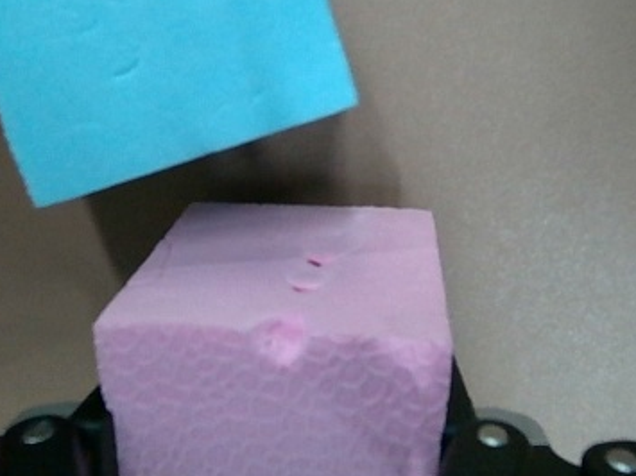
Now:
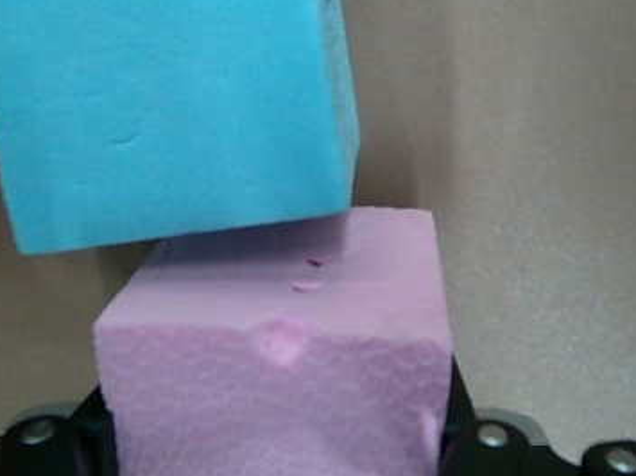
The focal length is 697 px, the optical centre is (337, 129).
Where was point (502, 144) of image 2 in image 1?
[486, 56]
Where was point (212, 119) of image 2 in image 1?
[210, 33]
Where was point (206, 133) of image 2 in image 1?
[206, 48]
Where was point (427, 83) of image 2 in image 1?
[404, 8]
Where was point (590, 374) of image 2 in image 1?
[609, 272]
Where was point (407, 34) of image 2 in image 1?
out of view
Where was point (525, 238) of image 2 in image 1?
[524, 147]
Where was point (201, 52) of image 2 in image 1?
out of view
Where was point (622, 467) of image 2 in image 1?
on the gripper
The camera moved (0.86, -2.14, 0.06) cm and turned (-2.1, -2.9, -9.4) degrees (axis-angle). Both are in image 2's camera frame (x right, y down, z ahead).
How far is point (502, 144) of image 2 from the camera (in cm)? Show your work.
In image 1: (486, 56)
Lens distortion: small
Without the rotation = (486, 56) rotated by (2.1, 2.9, 9.4) degrees = (536, 58)
Parallax in y = 58 - 144 = -86 px
Pixels from centre = 58 - 129 = -71 px
Depth = (focal length * move down - pixels from centre * move ahead) / parallax = (697 * (-2.14) - (-71) * 0.06) / (-86) = (-1491.58 - (-4.26)) / (-86) = -1487.32 / (-86) = 17.3 cm
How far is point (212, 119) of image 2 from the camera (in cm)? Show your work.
In image 1: (210, 33)
Lens distortion: small
Without the rotation = (210, 33) rotated by (2.1, 2.9, 9.4) degrees = (265, -9)
Parallax in y = -9 - 119 = -128 px
Pixels from centre = -9 - 129 = -138 px
Depth = (focal length * move down - pixels from centre * move ahead) / parallax = (697 * (-2.14) - (-138) * 0.06) / (-128) = (-1491.58 - (-8.28)) / (-128) = -1483.3 / (-128) = 11.6 cm
